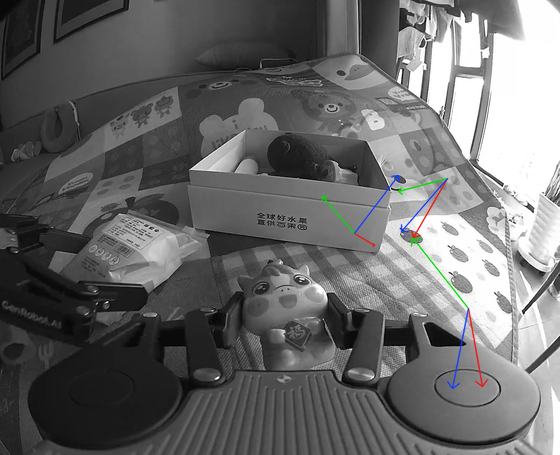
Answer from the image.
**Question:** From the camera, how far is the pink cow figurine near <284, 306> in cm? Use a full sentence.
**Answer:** The depth at the pink cow figurine near <284, 306> is 11.2 cm.

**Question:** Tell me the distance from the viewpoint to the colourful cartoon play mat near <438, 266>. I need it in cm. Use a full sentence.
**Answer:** The camera is separated from the colourful cartoon play mat near <438, 266> by 23.8 cm.

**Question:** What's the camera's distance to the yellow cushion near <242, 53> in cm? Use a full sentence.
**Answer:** The z-distance from the camera to the yellow cushion near <242, 53> is 87.2 cm.

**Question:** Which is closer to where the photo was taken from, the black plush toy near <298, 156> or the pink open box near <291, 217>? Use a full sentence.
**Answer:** Of the black plush toy near <298, 156> and the pink open box near <291, 217>, the one in front from the camera's view is the pink open box.

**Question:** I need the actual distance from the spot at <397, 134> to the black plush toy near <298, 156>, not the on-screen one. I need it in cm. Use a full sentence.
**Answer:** The straight-line distance between the spot at <397, 134> and the black plush toy near <298, 156> is 25.2 cm.

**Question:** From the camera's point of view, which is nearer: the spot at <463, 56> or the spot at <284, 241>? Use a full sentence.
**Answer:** When the spot at <463, 56> and the spot at <284, 241> are compared by distance to the camera, the closer is the spot at <284, 241>.

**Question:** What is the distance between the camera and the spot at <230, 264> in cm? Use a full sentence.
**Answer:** The distance between the camera and the spot at <230, 264> comes out to 23.1 cm.

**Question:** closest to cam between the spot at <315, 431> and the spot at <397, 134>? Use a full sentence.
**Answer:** Looking at the spot at <315, 431> and the spot at <397, 134>, what sits nearer the lens is the spot at <315, 431>.

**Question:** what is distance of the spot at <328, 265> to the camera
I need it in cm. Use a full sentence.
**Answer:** The depth at the spot at <328, 265> is 23.4 cm.

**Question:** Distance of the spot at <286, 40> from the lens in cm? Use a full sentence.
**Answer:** The depth at the spot at <286, 40> is 102.6 cm.

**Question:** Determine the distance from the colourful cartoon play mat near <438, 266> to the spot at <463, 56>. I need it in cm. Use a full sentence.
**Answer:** The straight-line distance between the colourful cartoon play mat near <438, 266> and the spot at <463, 56> is 313.2 cm.

